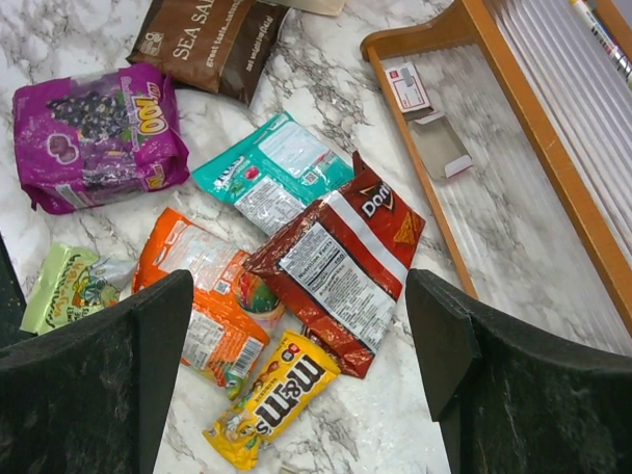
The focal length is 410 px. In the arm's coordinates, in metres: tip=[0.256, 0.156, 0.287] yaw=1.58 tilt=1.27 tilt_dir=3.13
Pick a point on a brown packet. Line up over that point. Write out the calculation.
Brown packet: at (210, 36)
Going straight down, the gripper lands at: (288, 350)
Offset right in the image ~ -0.099 m
Offset up in the image ~ 0.350 m
Image right, in the arm's axes = (cos(yaw), sin(yaw)) = (cos(1.58), sin(1.58)) = (-0.009, 1.000)
Image up, in the arm's axes = (-sin(yaw), cos(yaw)) = (-1.000, -0.009)
Move = offset right * image right + offset up * image up = -0.099 * (-0.009, 1.000) + 0.350 * (-1.000, -0.009) = (-0.349, -0.102) m
Goal = tip + move = (0.256, 0.156) + (-0.349, -0.102) = (-0.093, 0.054) m
Distance to move = sqrt((-0.349)**2 + (-0.102)**2) = 0.364 m
Lined up to begin with (within 0.02 m)? 0.364 >= 0.02, so no
